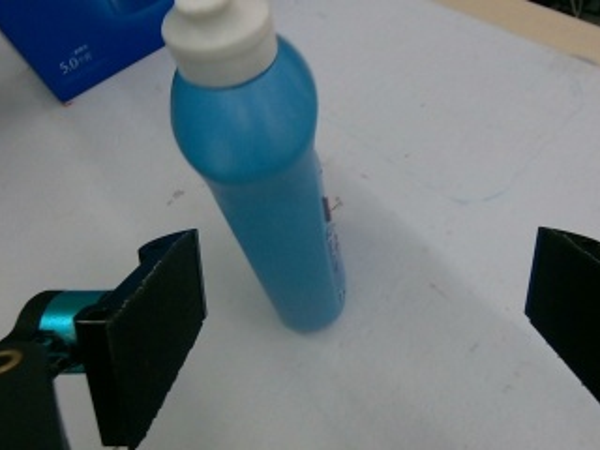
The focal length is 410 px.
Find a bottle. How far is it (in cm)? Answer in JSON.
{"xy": [244, 90], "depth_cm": 11.8}
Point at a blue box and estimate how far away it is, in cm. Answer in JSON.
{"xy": [77, 38], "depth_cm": 38.3}
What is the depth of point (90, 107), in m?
0.402
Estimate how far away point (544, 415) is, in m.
0.219
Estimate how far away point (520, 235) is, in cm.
27.8
